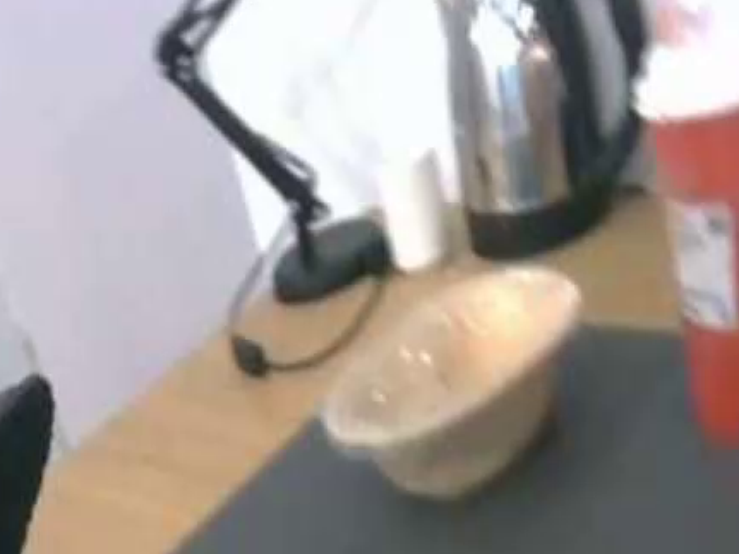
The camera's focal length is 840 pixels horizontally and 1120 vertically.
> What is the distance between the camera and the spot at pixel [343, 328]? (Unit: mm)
895 millimetres
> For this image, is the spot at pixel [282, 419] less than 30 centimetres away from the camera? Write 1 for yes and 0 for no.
0
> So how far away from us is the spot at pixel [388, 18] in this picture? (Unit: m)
1.114 metres
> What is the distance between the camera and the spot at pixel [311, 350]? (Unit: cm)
88.0 centimetres
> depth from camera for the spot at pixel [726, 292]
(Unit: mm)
506 millimetres
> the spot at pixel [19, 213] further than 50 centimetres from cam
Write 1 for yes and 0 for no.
1
